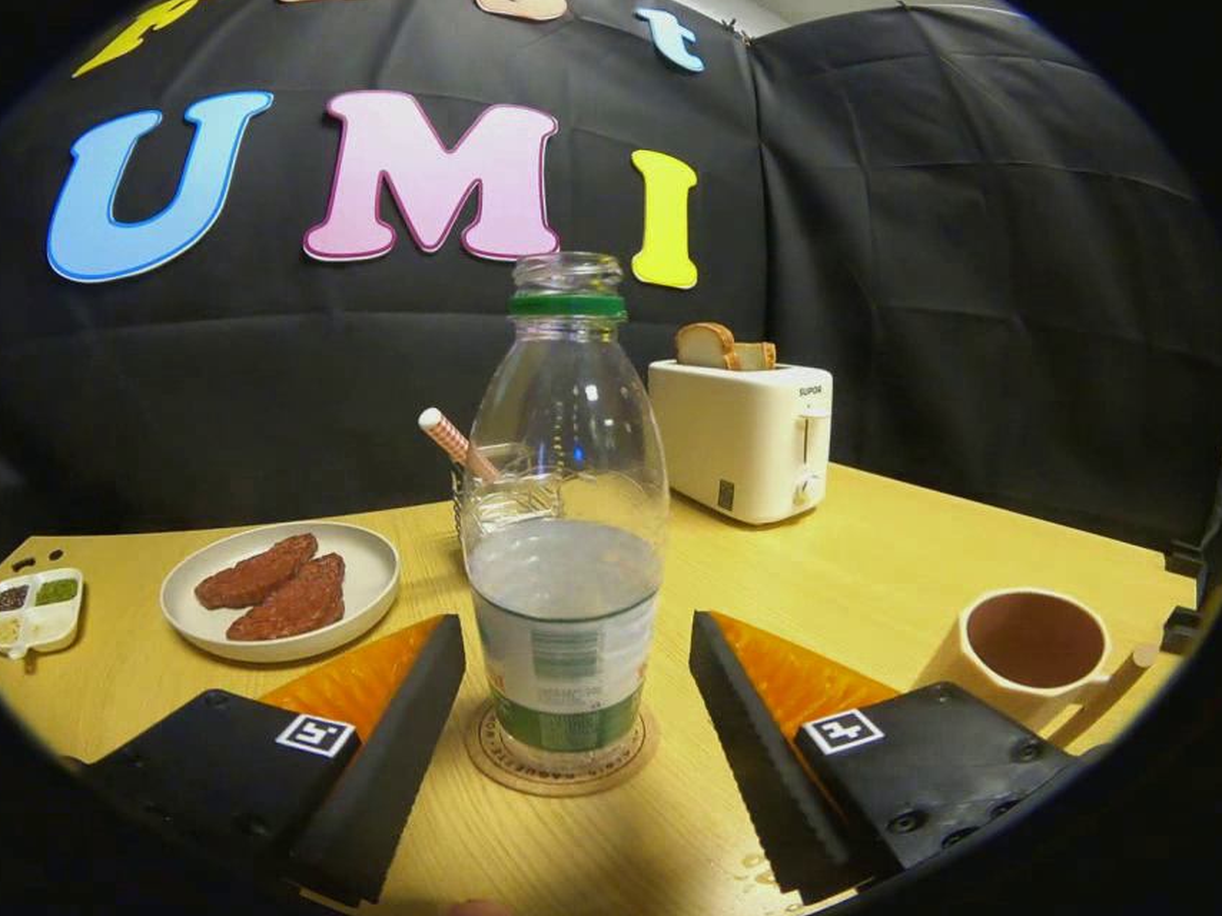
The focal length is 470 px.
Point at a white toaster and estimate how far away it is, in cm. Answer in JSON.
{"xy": [741, 421], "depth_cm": 40.9}
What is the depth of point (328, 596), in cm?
27.4
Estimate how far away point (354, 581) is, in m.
0.311
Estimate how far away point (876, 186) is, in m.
0.759
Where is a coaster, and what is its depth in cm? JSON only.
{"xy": [494, 760], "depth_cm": 15.1}
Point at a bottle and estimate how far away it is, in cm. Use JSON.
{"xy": [564, 524], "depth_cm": 11.4}
